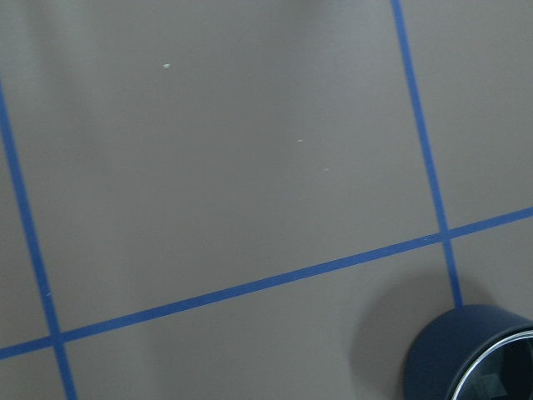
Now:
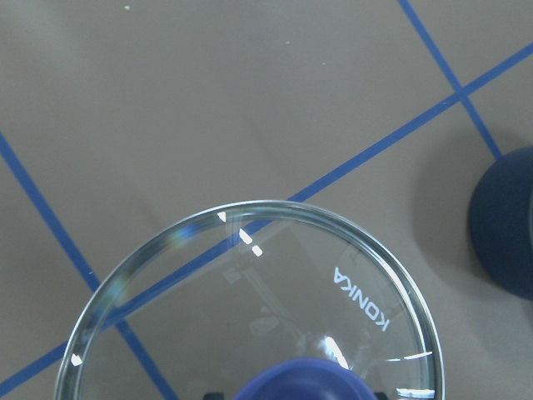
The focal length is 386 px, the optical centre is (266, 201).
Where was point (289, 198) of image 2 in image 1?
[249, 282]
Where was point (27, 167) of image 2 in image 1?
[23, 181]
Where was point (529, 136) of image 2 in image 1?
[495, 294]
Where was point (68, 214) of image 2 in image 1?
[46, 235]
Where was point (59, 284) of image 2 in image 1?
[18, 294]
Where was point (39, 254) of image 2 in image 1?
[9, 262]
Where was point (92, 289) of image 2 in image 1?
[45, 308]
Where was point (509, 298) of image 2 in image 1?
out of view
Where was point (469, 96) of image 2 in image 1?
[452, 239]
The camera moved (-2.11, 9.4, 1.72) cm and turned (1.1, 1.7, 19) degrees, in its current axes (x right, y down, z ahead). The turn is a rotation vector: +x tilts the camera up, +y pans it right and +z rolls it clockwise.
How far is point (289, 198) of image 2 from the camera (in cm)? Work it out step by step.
In image 1: (249, 282)
Lens distortion: small
Corrected for the turn = (249, 282) rotated by (-1.1, -1.7, -19) degrees = (266, 293)
Parallax in y = 293 - 198 = 95 px
Pixels from centre = 293 - 201 = 92 px
Depth = (focal length * move down - pixels from centre * move ahead) / parallax = (386 * 9.4 - 92 * 1.72) / 95 = (3628.4 - 158.24) / 95 = 3470.16 / 95 = 36.5 cm
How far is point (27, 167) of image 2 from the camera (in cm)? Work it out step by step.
In image 1: (23, 181)
Lens distortion: small
Corrected for the turn = (23, 181) rotated by (-1.1, -1.7, -19) degrees = (15, 272)
Parallax in y = 272 - 167 = 105 px
Pixels from centre = 272 - 201 = 71 px
Depth = (focal length * move down - pixels from centre * move ahead) / parallax = (386 * 9.4 - 71 * 1.72) / 105 = (3628.4 - 122.12) / 105 = 3506.28 / 105 = 33.4 cm
